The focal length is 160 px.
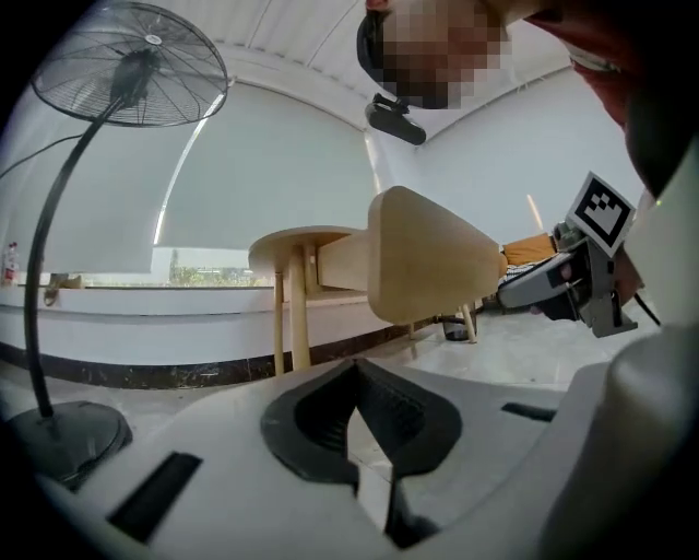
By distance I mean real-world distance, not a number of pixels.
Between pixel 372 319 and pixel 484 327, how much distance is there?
2.574 feet

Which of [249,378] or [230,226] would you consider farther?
[230,226]

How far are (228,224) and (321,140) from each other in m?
1.28

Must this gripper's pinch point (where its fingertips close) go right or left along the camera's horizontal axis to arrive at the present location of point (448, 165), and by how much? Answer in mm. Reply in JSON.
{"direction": "right", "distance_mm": 1479}

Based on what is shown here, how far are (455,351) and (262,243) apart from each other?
2.814 feet

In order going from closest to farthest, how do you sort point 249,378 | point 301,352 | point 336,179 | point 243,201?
point 301,352 < point 249,378 < point 243,201 < point 336,179

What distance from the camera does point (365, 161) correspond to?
1.73 m

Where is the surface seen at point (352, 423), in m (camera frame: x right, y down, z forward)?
(0.004, 0.351, 0.315)

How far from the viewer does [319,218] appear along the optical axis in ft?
3.86

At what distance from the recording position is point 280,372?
568 millimetres

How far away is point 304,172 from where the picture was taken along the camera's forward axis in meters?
1.17

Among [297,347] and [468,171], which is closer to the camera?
[297,347]

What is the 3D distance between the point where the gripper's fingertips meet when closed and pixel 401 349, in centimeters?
85.3

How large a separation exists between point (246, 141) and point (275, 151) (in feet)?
0.79

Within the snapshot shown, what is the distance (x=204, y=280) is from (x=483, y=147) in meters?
3.32

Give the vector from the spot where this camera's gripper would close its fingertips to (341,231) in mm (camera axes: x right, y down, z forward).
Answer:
(-27, -145, 216)

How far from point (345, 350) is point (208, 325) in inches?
25.91

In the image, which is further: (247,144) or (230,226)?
(247,144)

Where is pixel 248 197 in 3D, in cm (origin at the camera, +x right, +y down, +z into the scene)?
(-64.0, -49.7, 87.9)

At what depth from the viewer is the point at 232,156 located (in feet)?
2.73

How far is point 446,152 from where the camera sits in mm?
2002

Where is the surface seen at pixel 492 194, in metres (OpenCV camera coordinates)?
(1.818, -1.060, 1.597)

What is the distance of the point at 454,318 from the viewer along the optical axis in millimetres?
847

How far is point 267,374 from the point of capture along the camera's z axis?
0.60 m

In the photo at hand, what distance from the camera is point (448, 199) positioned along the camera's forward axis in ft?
6.78

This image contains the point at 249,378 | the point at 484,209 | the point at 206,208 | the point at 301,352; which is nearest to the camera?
the point at 301,352

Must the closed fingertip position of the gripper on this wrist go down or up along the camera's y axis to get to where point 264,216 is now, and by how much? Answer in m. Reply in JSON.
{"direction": "up", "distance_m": 0.432}
